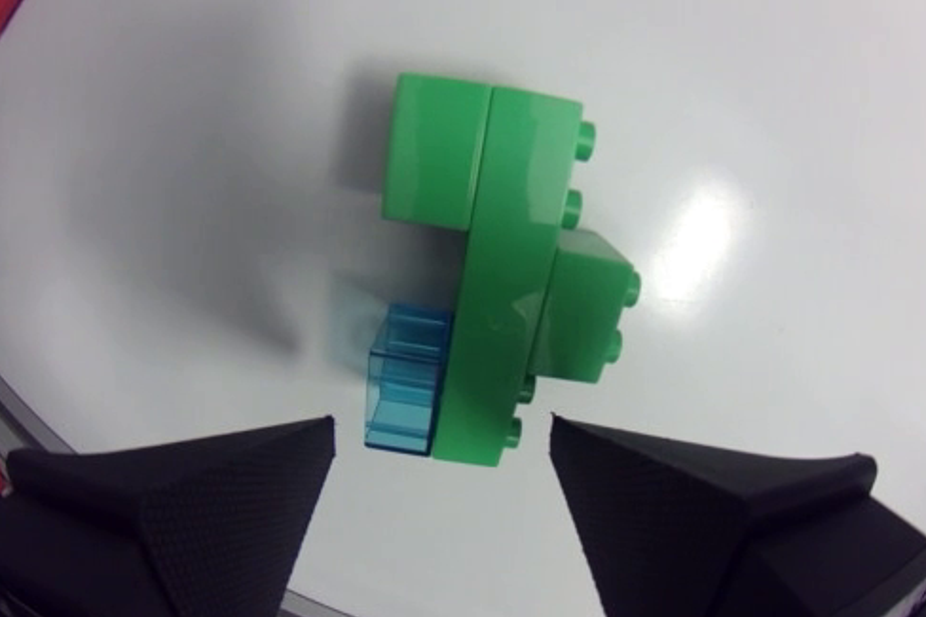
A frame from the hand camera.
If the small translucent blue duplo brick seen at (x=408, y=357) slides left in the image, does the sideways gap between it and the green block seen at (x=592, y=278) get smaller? No
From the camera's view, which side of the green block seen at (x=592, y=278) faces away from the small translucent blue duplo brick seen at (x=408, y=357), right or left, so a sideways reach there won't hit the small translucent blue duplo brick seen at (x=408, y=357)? Right
